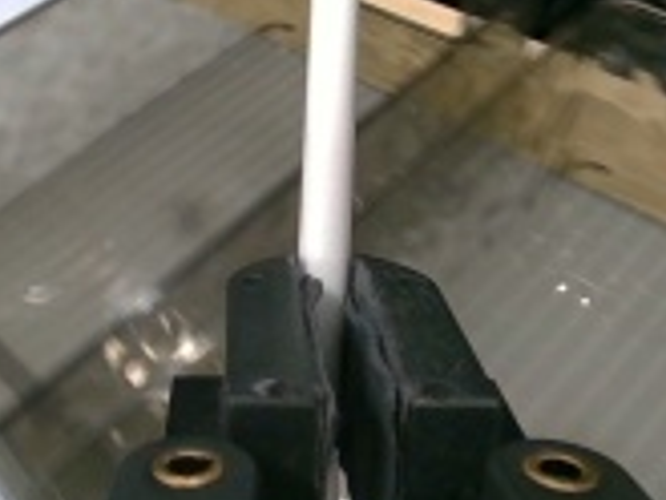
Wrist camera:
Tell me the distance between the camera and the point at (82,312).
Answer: Approx. 33.3 cm.
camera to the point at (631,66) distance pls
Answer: Approx. 33.2 cm.
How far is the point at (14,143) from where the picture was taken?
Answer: Approx. 36.6 cm.
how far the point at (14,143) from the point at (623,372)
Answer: Approx. 25.7 cm.
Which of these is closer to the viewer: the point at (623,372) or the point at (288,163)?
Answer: The point at (623,372).
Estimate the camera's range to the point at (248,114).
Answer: Approx. 40.5 cm.
